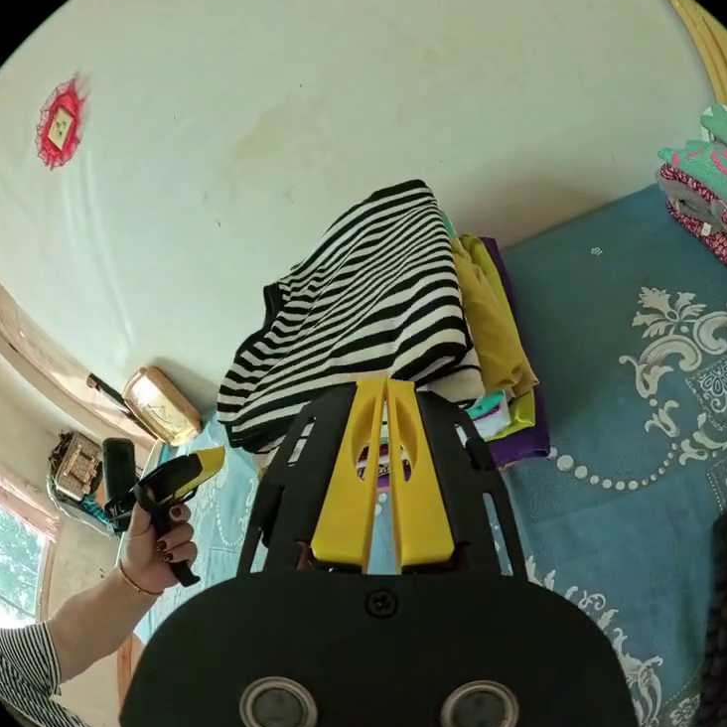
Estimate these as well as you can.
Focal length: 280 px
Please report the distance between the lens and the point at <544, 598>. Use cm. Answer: I'd say 3.6 cm.
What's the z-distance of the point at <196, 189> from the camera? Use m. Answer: Depth: 0.582 m.
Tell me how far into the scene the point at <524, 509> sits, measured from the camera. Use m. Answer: Roughly 0.294 m from the viewpoint.
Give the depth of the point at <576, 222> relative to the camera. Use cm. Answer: Roughly 49.9 cm.
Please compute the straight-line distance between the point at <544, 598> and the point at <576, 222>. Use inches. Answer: I get 30.2 in.
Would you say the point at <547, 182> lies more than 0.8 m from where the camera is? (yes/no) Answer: No.
